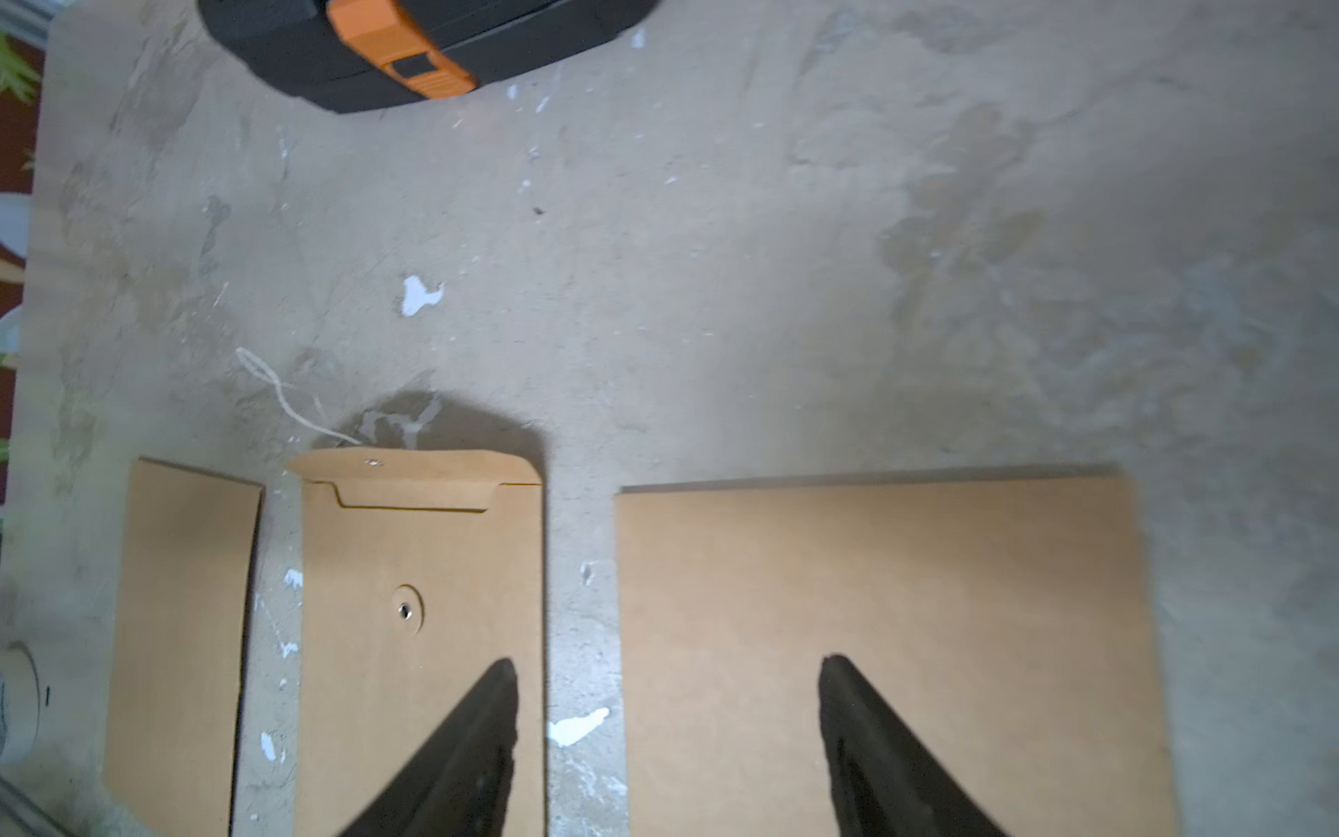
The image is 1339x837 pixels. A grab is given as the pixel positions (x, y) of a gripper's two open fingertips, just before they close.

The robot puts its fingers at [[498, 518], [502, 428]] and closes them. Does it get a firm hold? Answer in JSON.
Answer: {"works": false, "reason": "off_balance"}

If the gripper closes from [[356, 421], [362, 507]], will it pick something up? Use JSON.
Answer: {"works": true}

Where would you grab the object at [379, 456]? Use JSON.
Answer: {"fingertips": [[400, 499], [403, 425]]}

